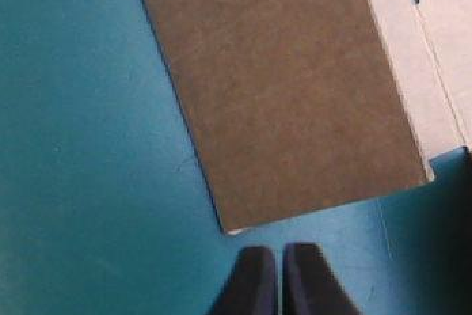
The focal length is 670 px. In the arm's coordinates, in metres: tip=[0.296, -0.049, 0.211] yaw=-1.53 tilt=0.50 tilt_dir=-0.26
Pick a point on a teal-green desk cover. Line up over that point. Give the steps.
Teal-green desk cover: at (40, 254)
Where the gripper would land: (221, 244)
Error right in the picture: about -0.066 m
Error up in the picture: about 0.000 m
Picture right, in the arm's axes = (cos(yaw), sin(yaw)) = (cos(-1.53), sin(-1.53)) = (0.041, -0.999)
Picture up, in the arm's axes = (-sin(yaw), cos(yaw)) = (0.999, 0.041)
Move = error right * picture right + error up * picture up = -0.066 * (0.041, -0.999) + 0.000 * (0.999, 0.041) = (-0.003, 0.066) m
Target = tip + move = (0.296, -0.049) + (-0.003, 0.066) = (0.293, 0.017) m
Length of the move = sqrt((-0.003)^2 + 0.066^2) = 0.066 m
Already lined up (within 0.02 m)? 0.066 >= 0.02, so no
